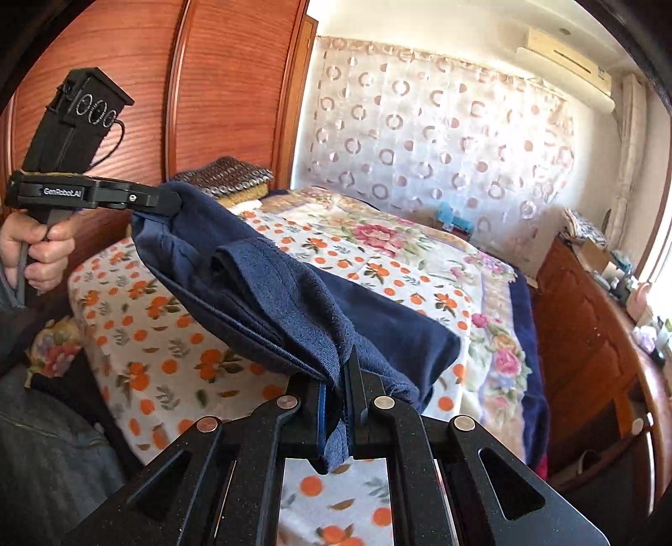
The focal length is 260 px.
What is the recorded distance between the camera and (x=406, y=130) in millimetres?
1906

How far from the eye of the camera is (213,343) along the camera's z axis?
1.080 feet

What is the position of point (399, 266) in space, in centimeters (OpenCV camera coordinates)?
(15.8, -4.7, 64.4)

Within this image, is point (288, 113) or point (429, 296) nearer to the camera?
point (429, 296)

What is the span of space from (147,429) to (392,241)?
138.5 cm

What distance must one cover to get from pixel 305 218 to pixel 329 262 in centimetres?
92.0

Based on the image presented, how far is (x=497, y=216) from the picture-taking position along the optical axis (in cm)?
189.2

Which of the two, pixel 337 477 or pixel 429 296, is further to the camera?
pixel 429 296

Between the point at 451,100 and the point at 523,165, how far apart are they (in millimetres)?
803

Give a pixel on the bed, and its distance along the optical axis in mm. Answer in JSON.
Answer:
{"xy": [378, 261], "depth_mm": 646}

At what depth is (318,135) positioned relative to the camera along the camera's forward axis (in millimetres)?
2236

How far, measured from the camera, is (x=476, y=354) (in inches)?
29.99

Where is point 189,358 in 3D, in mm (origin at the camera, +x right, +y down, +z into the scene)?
(-194, 95, 297)

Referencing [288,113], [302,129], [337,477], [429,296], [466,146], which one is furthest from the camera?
[302,129]

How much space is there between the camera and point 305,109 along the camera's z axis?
7.026 ft

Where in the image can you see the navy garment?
[269, 294]

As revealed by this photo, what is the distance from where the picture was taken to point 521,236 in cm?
184.8

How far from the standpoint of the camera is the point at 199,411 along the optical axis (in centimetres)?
24.2

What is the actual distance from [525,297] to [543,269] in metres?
0.733
